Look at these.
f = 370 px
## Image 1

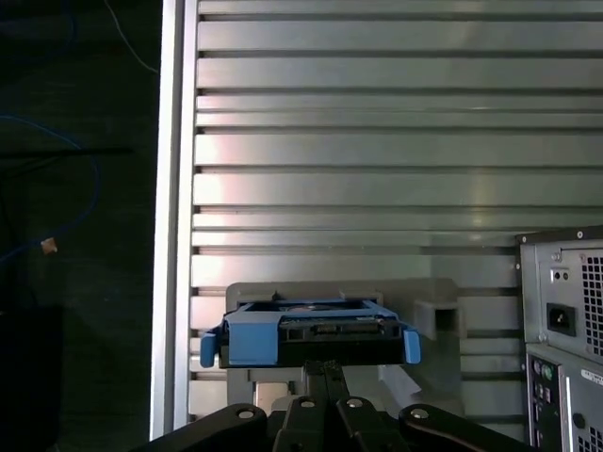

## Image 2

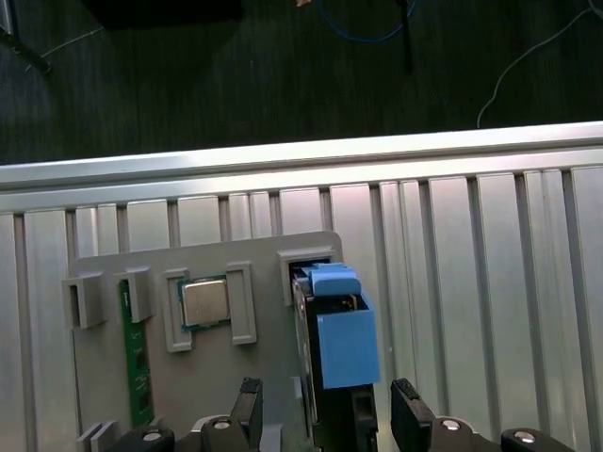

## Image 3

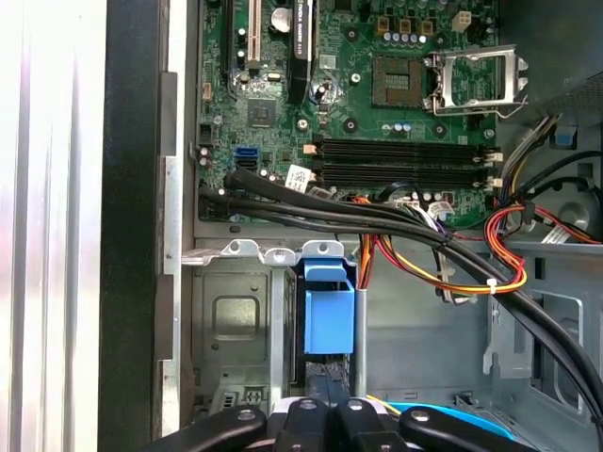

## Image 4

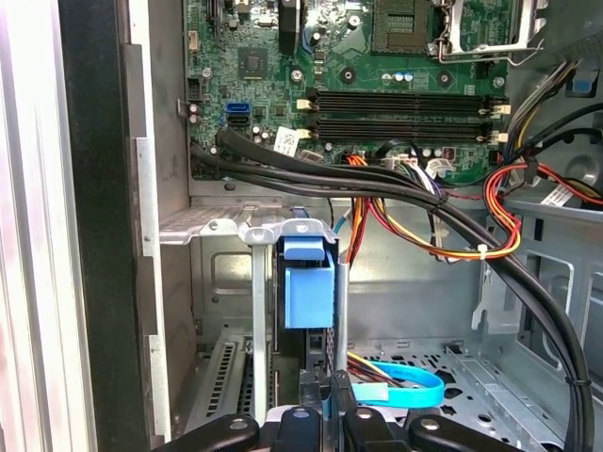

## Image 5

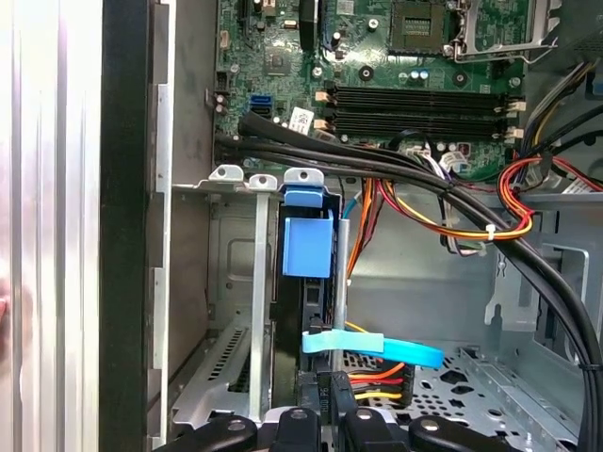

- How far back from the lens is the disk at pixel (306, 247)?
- About 166 millimeters
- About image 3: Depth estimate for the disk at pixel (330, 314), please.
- About 156 millimeters
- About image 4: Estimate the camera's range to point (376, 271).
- About 327 millimeters
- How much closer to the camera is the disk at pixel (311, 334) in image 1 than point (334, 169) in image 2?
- 90 millimeters
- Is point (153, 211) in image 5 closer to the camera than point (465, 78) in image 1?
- Yes
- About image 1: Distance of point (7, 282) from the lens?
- About 1151 millimeters
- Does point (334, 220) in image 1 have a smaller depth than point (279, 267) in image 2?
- No
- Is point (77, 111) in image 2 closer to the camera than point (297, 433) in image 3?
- No
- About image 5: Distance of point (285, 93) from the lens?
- About 298 millimeters
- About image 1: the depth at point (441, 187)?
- About 363 millimeters
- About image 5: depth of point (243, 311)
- About 324 millimeters
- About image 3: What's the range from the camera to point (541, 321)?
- About 217 millimeters
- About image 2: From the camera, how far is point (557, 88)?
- About 1157 millimeters
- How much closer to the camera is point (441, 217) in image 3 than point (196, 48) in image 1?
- 75 millimeters
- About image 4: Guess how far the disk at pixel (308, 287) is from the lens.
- About 160 millimeters
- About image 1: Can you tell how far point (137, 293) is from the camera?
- About 1143 millimeters
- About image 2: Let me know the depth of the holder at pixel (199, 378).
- About 274 millimeters
